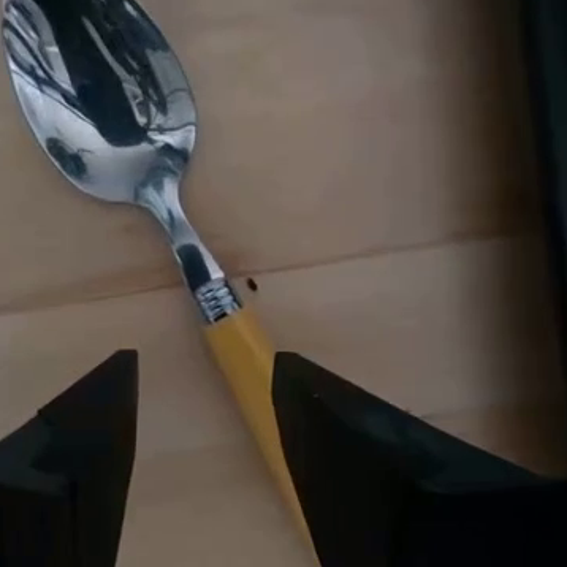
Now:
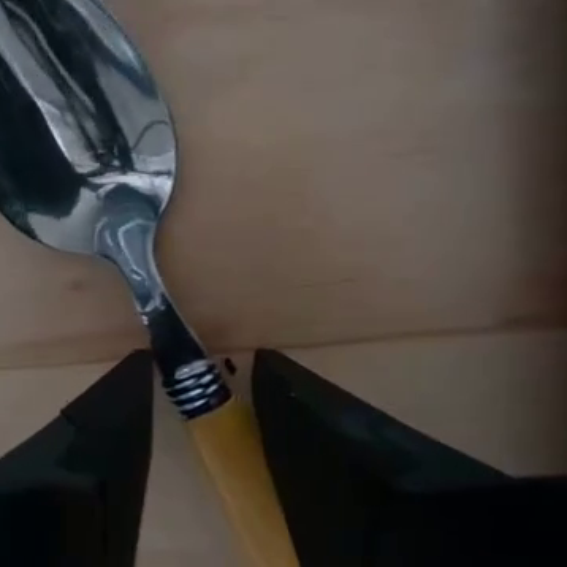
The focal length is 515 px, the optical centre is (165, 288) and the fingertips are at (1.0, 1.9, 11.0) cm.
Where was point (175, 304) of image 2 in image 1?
[199, 240]
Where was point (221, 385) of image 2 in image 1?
[236, 297]
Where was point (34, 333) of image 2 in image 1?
[89, 271]
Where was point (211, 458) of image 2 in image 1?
[223, 359]
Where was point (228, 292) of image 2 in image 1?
[243, 228]
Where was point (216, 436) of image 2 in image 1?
[227, 339]
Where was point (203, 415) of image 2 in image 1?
[219, 320]
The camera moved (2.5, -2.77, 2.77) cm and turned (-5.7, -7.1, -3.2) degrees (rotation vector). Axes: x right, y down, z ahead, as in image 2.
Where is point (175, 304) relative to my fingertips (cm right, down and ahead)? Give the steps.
Same point in image 1: (199, 240)
Lens distortion: small
With the camera's turn undone = (199, 240) rotated by (5.7, 7.1, 3.2) degrees = (269, 190)
Shift in y = 190 - 304 = -114 px
Pixels from centre = 190 - 288 = -98 px
Depth = (focal length × move down - pixels from centre × move ahead) / shift = (515 × (-2.77) - (-98) × 2.77) / (-114) = (-1426.55 - (-271.46)) / (-114) = -1155.09 / (-114) = 10.1 cm
Right of the camera = (x - centre x) × depth / focal length = (175 - 165) × 10.1 / 515 = 0.2 cm
Down from the camera = (y - centre y) × depth / focal length = (304 - 288) × 10.1 / 515 = 0.3 cm
Offset = (right, down, depth) - fingertips = (0.2, 0.3, 10.1) - (1.0, 1.9, 11.0) = (-0.8, -1.6, -0.9) cm
Is that point where the fingertips would close? maybe
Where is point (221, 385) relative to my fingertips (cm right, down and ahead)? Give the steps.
Same point in image 1: (236, 297)
Lens distortion: small
With the camera's turn undone = (236, 297) rotated by (5.7, 7.1, 3.2) degrees = (304, 251)
Shift in y = 251 - 385 = -134 px
Pixels from centre = 251 - 288 = -37 px
Depth = (focal length × move down - pixels from centre × move ahead) / shift = (515 × (-2.77) - (-37) × 2.77) / (-134) = (-1426.55 - (-102.49)) / (-134) = -1324.06 / (-134) = 9.9 cm
Right of the camera = (x - centre x) × depth / focal length = (221 - 165) × 9.9 / 515 = 1.1 cm
Down from the camera = (y - centre y) × depth / focal length = (385 - 288) × 9.9 / 515 = 1.9 cm
Offset = (right, down, depth) - fingertips = (1.1, 1.9, 9.9) - (1.0, 1.9, 11.0) = (0.1, 0.0, -1.1) cm
Is that point where the fingertips would close? yes
